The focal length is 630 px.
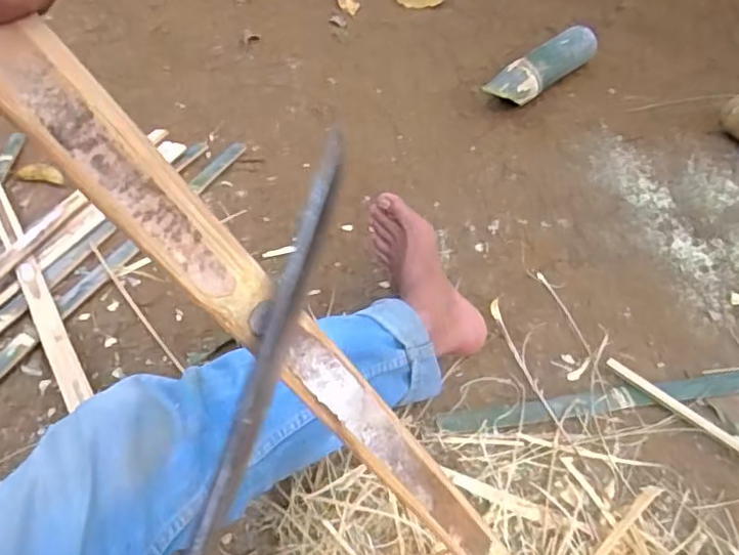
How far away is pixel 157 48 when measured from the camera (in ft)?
4.699

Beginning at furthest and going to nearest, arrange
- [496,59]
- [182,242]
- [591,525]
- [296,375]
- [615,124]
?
[496,59] > [615,124] > [591,525] > [296,375] > [182,242]

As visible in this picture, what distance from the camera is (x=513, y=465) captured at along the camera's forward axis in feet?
2.275

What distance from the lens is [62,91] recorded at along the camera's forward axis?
252 mm

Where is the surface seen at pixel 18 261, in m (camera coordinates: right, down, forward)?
(-0.511, -0.023, 0.922)

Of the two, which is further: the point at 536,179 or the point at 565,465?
the point at 536,179

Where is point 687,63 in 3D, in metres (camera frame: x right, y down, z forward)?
(0.640, -0.430, 1.274)

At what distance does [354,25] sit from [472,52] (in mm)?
314

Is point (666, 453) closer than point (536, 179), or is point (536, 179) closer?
point (666, 453)

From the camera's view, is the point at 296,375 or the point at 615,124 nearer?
the point at 296,375

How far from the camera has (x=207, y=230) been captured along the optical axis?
0.304 m

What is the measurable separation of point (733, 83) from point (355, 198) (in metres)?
0.781

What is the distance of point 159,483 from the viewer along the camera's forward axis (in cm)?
48.4

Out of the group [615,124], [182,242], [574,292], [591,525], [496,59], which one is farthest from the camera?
[496,59]

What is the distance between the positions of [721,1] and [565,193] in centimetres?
78.8

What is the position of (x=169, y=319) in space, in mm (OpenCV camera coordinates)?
(-276, 59, 874)

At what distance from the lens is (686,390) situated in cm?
75.7

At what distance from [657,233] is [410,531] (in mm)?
590

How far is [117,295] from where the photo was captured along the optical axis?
2.964 feet

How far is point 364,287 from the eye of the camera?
0.896 metres

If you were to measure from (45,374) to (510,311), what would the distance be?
61.1cm

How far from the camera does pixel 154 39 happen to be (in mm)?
1466

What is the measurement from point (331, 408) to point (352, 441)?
0.109 feet
